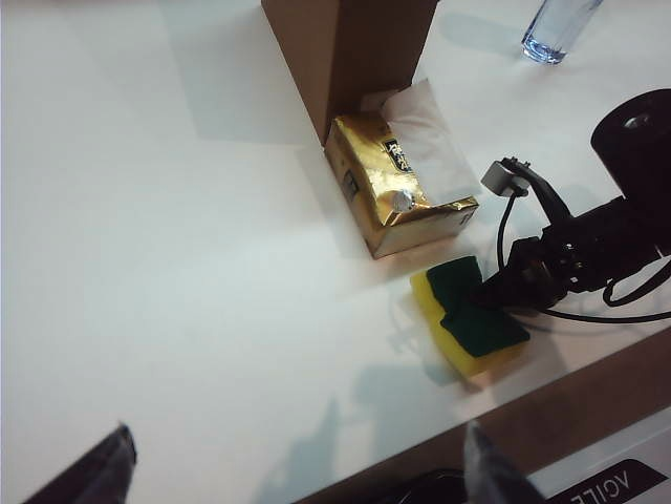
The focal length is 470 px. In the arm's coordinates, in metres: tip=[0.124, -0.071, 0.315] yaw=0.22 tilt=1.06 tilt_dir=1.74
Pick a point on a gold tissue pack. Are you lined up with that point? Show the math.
Gold tissue pack: pixel (397, 188)
Where the gripper would land if lowered straight down: below the image
Offset right in the image: about 0.079 m
Offset up in the image: about 0.260 m
Image right, in the arm's axes = (cos(yaw), sin(yaw)) = (cos(0.22), sin(0.22)) = (0.976, 0.218)
Image up, in the arm's axes = (-sin(yaw), cos(yaw)) = (-0.218, 0.976)
Move = offset right * image right + offset up * image up = 0.079 * (0.976, 0.218) + 0.260 * (-0.218, 0.976) = (0.020, 0.271) m
Target = tip + move = (0.124, -0.071) + (0.020, 0.271) = (0.144, 0.200) m
Length of the move = sqrt(0.020^2 + 0.271^2) = 0.272 m
Lined up (within 0.02 m)? 0.272 >= 0.02, so no
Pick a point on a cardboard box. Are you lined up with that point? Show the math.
Cardboard box: pixel (341, 54)
Where the gripper would land if lowered straight down: below the image
Offset right in the image: about 0.017 m
Offset up in the image: about 0.348 m
Image right, in the arm's axes = (cos(yaw), sin(yaw)) = (cos(0.22), sin(0.22)) = (0.976, 0.218)
Image up, in the arm's axes = (-sin(yaw), cos(yaw)) = (-0.218, 0.976)
Move = offset right * image right + offset up * image up = 0.017 * (0.976, 0.218) + 0.348 * (-0.218, 0.976) = (-0.059, 0.343) m
Target = tip + move = (0.124, -0.071) + (-0.059, 0.343) = (0.065, 0.272) m
Length of the move = sqrt((-0.059)^2 + 0.343^2) = 0.348 m
Lined up (within 0.02 m)? 0.348 >= 0.02, so no
